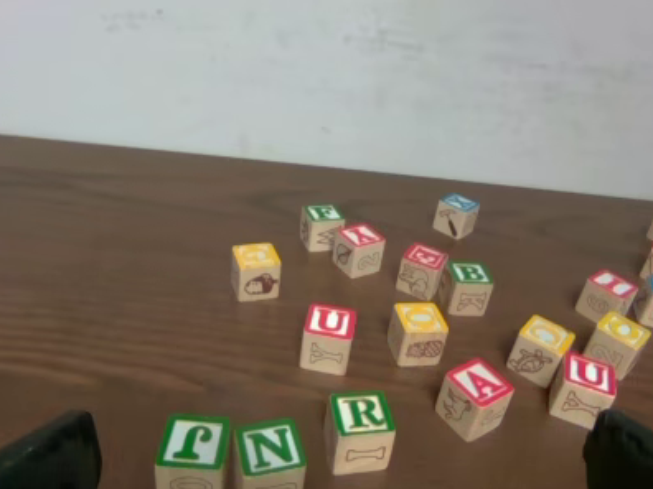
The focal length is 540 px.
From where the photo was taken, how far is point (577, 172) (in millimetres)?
629

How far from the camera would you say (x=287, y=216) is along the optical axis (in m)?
0.508

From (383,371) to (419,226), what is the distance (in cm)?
20.8

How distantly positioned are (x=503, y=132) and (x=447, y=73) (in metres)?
0.097

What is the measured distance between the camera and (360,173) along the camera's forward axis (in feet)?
2.021

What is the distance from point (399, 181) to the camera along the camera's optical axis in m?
0.610

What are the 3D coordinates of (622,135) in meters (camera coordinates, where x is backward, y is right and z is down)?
(-0.607, 0.340, -0.125)

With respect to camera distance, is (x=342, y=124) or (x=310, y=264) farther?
(x=342, y=124)

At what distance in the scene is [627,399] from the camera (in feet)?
1.136

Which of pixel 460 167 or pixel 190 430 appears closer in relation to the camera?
pixel 190 430

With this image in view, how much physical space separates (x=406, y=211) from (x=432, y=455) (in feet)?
0.967

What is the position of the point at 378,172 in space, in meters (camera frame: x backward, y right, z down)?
(-0.626, 0.061, -0.084)

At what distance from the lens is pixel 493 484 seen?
28.1 centimetres

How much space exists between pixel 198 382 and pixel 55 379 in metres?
0.081

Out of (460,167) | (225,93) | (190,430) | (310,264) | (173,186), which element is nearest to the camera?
(190,430)

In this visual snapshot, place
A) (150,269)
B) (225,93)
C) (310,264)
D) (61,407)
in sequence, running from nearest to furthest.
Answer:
(61,407), (150,269), (310,264), (225,93)

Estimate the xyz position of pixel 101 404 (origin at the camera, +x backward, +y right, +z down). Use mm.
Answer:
(-300, -126, 89)

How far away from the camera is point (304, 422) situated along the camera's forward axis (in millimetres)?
305

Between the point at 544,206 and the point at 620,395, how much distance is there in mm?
291

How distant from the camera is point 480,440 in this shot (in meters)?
0.306

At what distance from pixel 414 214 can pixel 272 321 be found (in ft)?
0.737

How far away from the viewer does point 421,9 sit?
0.536m
